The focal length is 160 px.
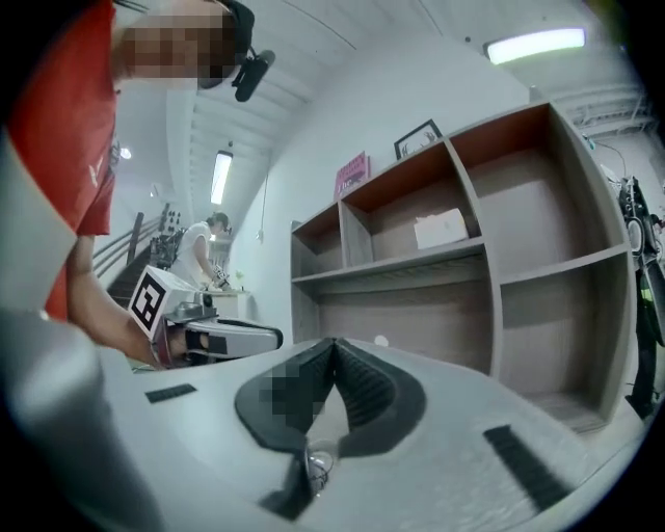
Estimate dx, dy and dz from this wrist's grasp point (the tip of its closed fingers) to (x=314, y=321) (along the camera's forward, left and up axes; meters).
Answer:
(0.556, 0.080, -0.211)

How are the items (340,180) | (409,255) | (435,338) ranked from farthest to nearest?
(340,180)
(435,338)
(409,255)

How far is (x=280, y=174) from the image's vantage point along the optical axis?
139.9 centimetres

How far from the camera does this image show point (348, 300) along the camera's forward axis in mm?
567

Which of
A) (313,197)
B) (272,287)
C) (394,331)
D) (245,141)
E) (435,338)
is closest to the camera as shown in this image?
(435,338)

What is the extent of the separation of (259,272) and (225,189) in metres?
2.315

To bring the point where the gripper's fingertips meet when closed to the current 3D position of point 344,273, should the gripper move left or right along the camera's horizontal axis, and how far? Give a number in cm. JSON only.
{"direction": "right", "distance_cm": 3.6}

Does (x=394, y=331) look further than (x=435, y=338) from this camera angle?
Yes

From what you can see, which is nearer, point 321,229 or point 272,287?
point 321,229

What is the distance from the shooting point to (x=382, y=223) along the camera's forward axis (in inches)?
19.05

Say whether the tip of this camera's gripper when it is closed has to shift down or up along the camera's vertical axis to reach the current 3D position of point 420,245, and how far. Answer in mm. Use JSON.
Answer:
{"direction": "up", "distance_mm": 83}

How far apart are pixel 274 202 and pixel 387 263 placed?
138.8 cm

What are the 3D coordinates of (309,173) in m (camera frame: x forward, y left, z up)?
(0.921, 0.159, 0.568)

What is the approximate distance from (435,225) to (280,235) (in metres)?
1.118

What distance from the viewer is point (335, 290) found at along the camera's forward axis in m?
0.610

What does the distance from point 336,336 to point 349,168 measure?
67.9 centimetres

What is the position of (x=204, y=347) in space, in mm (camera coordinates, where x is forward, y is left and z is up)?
(125, 137, -91)

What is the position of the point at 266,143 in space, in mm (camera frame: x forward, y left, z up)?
(1836, 966, 1688)

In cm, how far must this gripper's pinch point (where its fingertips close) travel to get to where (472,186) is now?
31.2

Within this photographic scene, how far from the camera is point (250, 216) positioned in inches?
87.95

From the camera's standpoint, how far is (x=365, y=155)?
526 mm

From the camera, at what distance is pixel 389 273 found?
1.429 ft

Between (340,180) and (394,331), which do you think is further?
(340,180)

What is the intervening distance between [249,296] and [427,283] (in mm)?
2007

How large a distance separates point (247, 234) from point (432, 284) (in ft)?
8.311

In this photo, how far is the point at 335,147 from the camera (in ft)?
2.416

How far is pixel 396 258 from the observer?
0.996 ft
